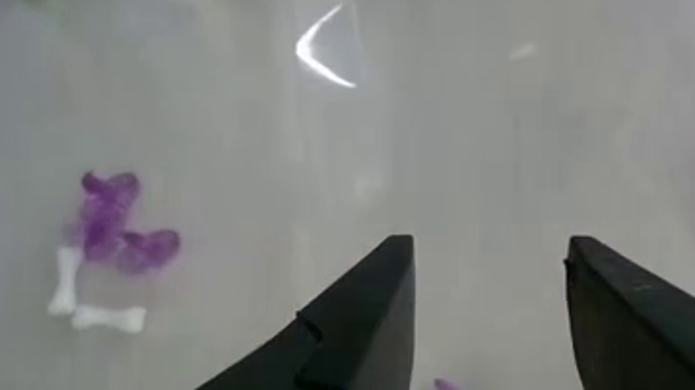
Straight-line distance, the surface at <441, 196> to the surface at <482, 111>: 4.2 cm.
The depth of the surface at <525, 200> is 23.8 cm.
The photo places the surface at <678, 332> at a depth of 6.8 cm.
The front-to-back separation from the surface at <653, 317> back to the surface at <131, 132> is 20.5 cm.
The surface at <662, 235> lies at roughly 22.5 cm from the camera.
